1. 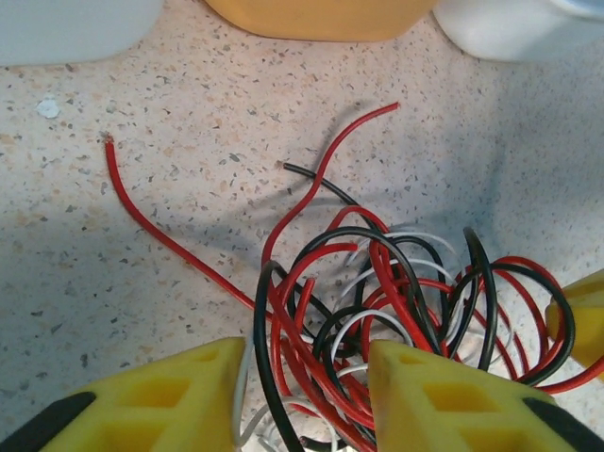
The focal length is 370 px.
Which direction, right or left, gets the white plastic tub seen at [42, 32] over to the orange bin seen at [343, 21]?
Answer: right
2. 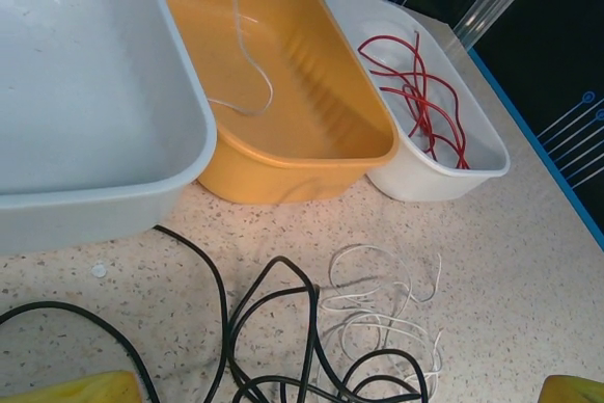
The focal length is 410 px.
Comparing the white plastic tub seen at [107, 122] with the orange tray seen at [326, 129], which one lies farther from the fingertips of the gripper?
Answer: orange tray
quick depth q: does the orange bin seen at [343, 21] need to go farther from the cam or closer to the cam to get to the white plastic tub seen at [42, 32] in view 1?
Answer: closer
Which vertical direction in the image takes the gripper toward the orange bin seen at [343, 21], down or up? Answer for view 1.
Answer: up
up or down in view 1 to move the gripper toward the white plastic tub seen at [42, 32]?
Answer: up
